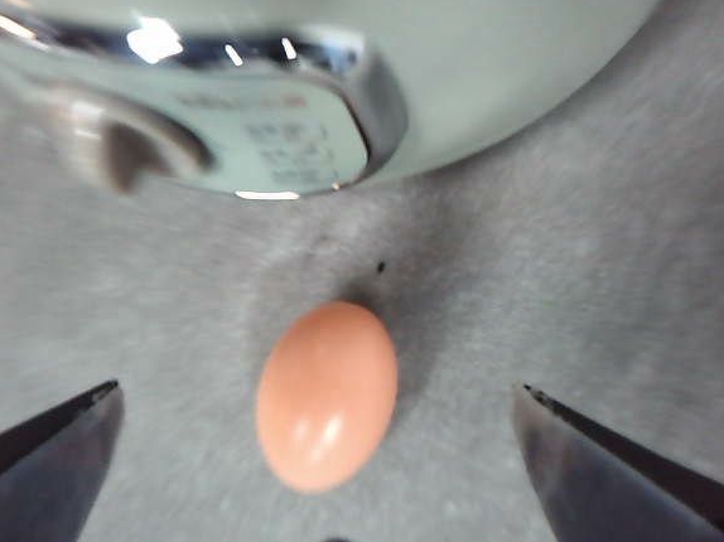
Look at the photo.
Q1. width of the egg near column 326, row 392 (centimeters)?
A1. 4.3

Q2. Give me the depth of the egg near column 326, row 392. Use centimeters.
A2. 16.8

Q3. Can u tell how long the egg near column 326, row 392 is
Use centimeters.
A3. 6.0

